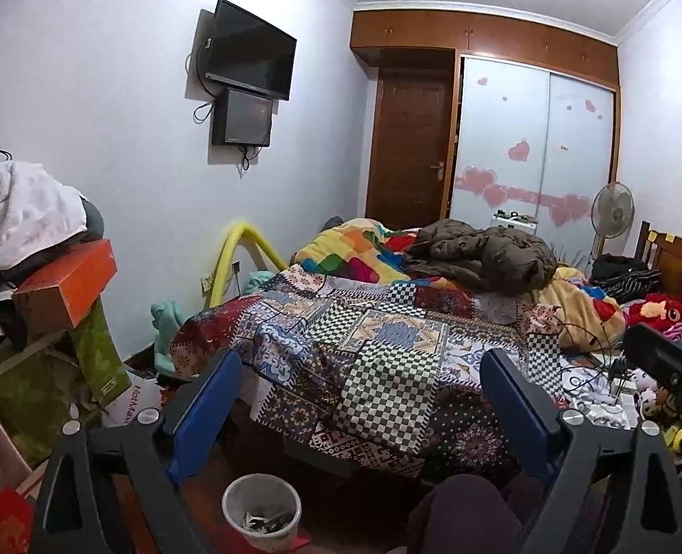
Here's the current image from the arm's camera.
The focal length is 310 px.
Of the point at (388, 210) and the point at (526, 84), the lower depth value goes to the point at (526, 84).
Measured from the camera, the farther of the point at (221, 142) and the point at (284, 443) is the point at (221, 142).
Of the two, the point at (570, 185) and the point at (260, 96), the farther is the point at (570, 185).
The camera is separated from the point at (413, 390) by 0.6m.
